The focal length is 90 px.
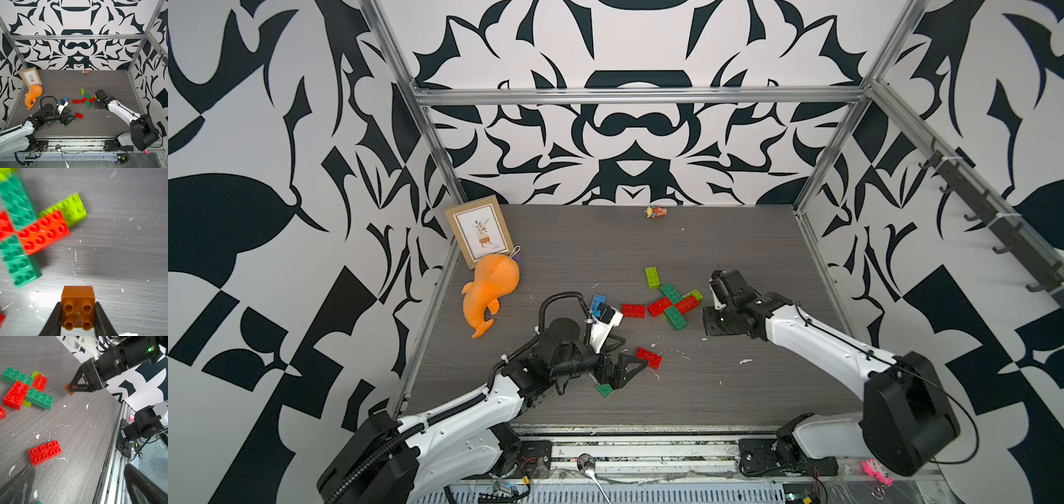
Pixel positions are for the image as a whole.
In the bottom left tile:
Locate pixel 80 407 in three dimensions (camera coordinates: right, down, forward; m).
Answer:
(-0.016, -0.049, 0.377)

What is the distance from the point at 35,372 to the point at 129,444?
444mm

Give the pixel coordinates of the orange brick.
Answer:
(68, 391)

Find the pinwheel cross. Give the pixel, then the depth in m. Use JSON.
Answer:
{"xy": [28, 391], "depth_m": 0.226}

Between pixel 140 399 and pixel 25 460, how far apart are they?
0.72 metres

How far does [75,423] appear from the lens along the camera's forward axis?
1.047ft

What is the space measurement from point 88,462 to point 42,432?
15.0cm

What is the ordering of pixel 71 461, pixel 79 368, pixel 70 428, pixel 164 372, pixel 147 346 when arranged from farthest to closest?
pixel 164 372 → pixel 70 428 → pixel 71 461 → pixel 79 368 → pixel 147 346

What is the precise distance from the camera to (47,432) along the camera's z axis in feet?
0.79

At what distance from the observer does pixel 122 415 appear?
22.24 inches

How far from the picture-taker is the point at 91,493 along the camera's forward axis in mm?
236

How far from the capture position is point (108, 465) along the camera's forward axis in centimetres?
31.1

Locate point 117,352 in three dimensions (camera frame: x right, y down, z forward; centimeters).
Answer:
(6.8, -13.1, 19.4)

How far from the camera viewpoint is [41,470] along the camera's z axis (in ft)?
0.63

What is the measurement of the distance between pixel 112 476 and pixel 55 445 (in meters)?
0.21

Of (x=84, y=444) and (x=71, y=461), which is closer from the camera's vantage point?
(x=71, y=461)

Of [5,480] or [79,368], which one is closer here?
[5,480]

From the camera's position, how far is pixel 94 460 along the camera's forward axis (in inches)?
11.37

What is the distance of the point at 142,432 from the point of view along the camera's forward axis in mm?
368
